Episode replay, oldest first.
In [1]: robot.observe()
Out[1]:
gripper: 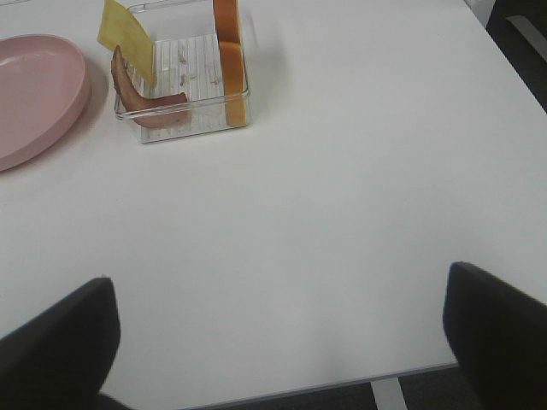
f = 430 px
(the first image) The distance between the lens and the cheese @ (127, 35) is 18.7 inches.
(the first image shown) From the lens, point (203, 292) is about 13.8 inches away.
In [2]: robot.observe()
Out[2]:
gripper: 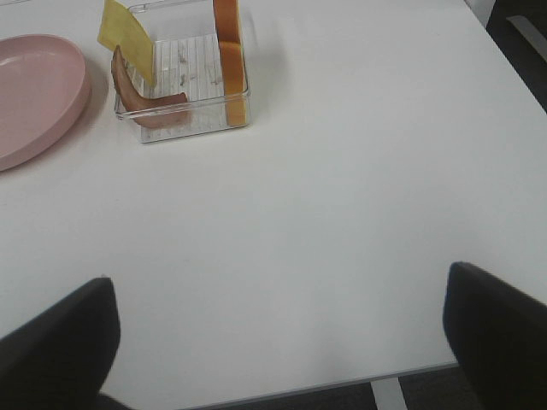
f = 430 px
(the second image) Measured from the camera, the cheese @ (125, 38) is 18.4 inches away.
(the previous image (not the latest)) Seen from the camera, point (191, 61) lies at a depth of 20.6 inches.
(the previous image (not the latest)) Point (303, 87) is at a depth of 18.8 inches.
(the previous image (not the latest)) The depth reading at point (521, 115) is 16.7 inches.
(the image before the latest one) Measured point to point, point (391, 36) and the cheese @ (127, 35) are 12.0 inches apart.
